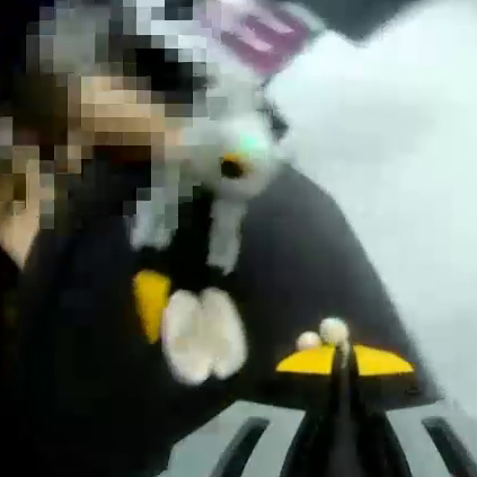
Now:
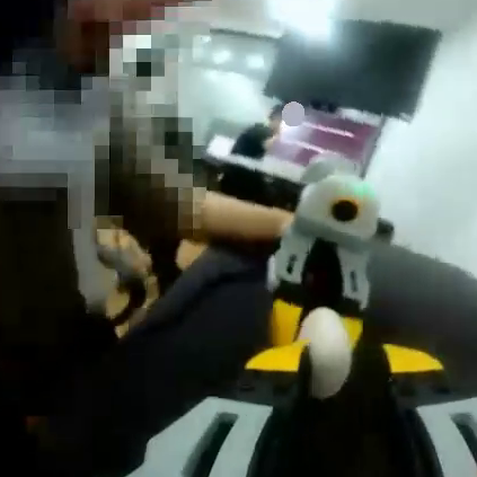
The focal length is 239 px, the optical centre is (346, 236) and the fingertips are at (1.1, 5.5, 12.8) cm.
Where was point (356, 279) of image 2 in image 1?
[228, 237]
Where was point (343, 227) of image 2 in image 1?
[233, 183]
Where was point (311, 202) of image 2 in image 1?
[203, 151]
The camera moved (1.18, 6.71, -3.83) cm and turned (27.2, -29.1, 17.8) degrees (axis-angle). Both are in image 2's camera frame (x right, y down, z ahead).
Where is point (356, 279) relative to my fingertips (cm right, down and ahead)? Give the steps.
In image 1: (228, 237)
Lens distortion: large, but it has little effect on this depth
With the camera's turn undone = (228, 237) rotated by (-27.2, 29.1, -17.8) degrees = (376, 374)
Parallax in y = 374 - 279 = 95 px
Pixels from centre = 374 - 236 = 138 px
Depth = (focal length * move down - pixels from centre * move ahead) / parallax = (239 * 6.71 - 138 * (-3.83)) / 95 = (1603.69 - (-528.54)) / 95 = 2132.23 / 95 = 22.4 cm
Right of the camera = (x - centre x) * depth / focal length = (356 - 346) * 22.4 / 239 = 0.9 cm
Down from the camera = (y - centre y) * depth / focal length = (279 - 236) * 22.4 / 239 = 4.0 cm
Offset = (right, down, depth) - fingertips = (0.9, 4.0, 22.4) - (1.1, 5.5, 12.8) = (-0.2, -1.5, 9.6) cm
Would closing now pinch that exact spot? no
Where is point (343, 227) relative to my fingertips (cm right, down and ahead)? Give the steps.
In image 1: (233, 183)
Lens distortion: large, but it has little effect on this depth
With the camera's turn undone = (233, 183) rotated by (-27.2, 29.1, -17.8) degrees = (369, 315)
Parallax in y = 315 - 227 = 88 px
Pixels from centre = 315 - 236 = 79 px
Depth = (focal length * move down - pixels from centre * move ahead) / parallax = (239 * 6.71 - 79 * (-3.83)) / 88 = (1603.69 - (-302.57)) / 88 = 1906.26 / 88 = 21.7 cm
Right of the camera = (x - centre x) * depth / focal length = (343 - 346) * 21.7 / 239 = -0.3 cm
Down from the camera = (y - centre y) * depth / focal length = (227 - 236) * 21.7 / 239 = -0.8 cm
Offset = (right, down, depth) - fingertips = (-0.3, -0.8, 21.7) - (1.1, 5.5, 12.8) = (-1.4, -6.3, 8.9) cm
Would closing now pinch that exact spot? no
